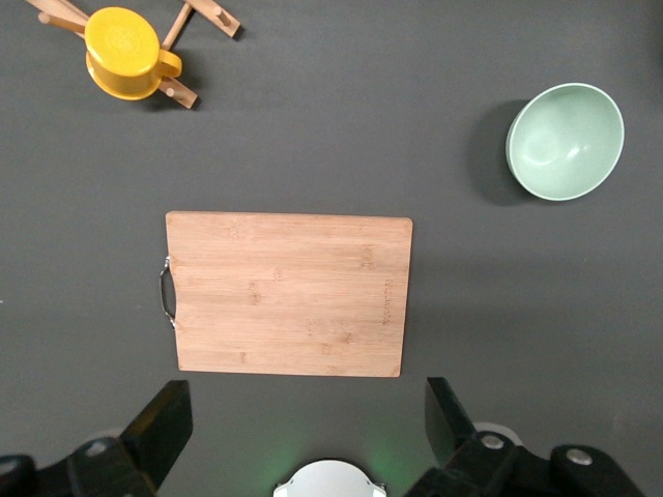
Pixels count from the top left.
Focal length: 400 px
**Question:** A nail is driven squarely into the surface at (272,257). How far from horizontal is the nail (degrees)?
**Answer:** 89°

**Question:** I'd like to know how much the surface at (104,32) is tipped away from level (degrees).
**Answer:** 24°

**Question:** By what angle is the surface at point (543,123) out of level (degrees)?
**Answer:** 12°

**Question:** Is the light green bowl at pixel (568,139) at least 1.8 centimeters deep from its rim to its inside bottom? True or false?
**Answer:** true

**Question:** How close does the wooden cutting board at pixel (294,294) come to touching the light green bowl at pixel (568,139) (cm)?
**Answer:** 13.6 centimeters

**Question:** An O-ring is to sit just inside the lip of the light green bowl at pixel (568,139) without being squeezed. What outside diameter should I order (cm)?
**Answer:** 12.4 centimeters

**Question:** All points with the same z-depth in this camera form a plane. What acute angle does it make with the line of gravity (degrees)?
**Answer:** 76°

